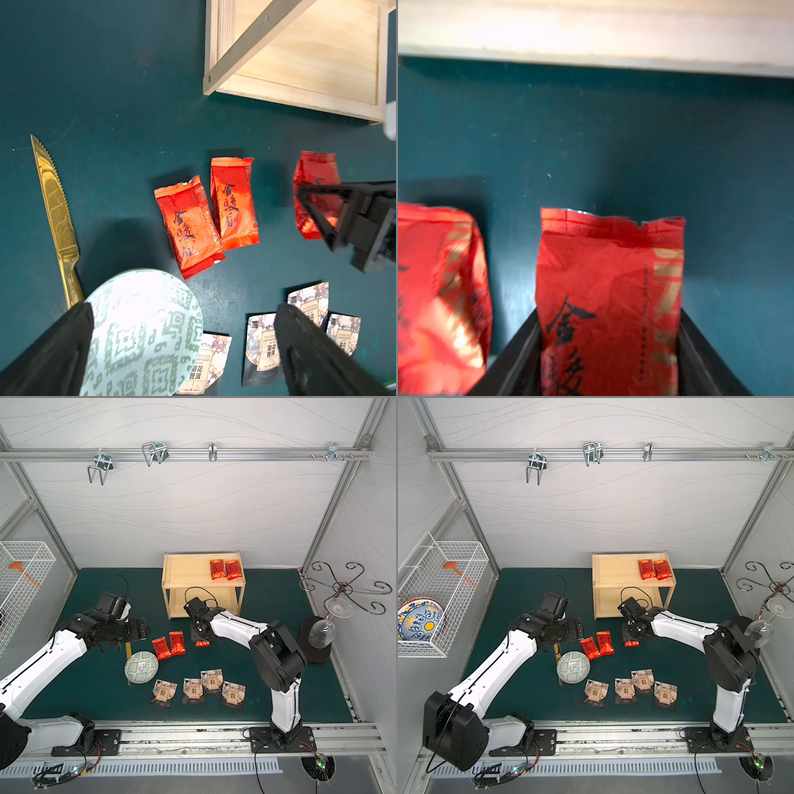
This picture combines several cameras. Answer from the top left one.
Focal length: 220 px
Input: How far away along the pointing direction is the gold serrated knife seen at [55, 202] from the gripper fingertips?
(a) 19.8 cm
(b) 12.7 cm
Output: b
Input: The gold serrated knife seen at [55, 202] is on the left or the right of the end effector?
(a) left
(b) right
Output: a
